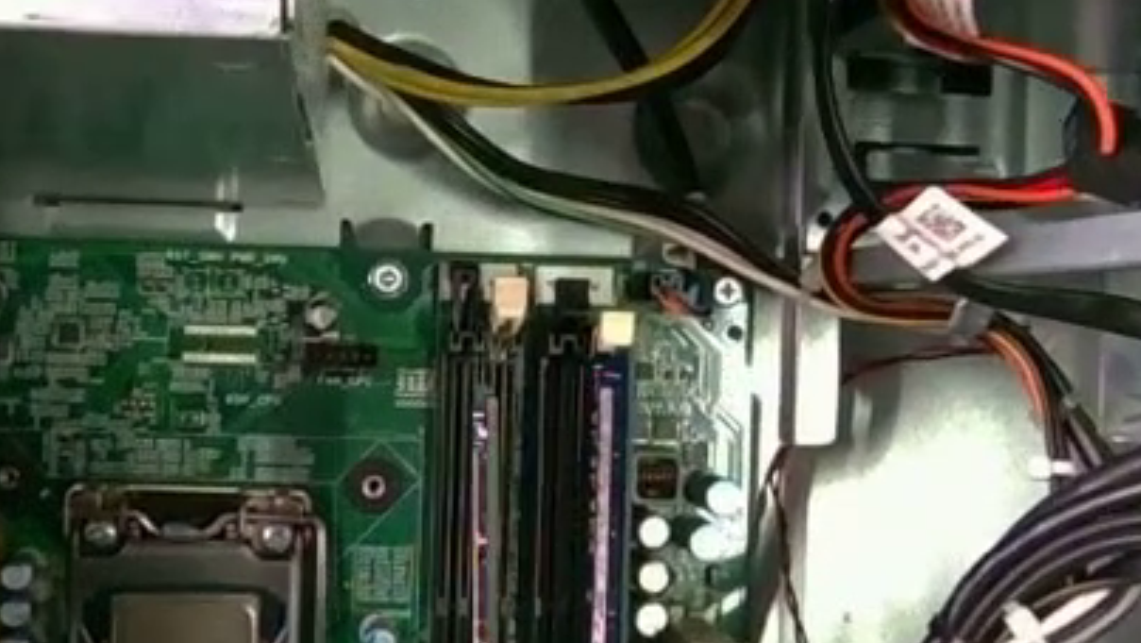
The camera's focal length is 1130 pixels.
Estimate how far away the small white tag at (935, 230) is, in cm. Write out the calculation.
True size ~ 1.3 cm
Edges: (910, 207), (973, 264)
Apparent size = sqrt((973 - 910)**2 + (264 - 207)**2) = 85 px
Distance from the camera = focal length * true size / apparent size = 1130 * 1.3 / 85 = 17.3 cm
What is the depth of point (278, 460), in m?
0.235
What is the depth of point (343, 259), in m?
0.236
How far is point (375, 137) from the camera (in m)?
0.246
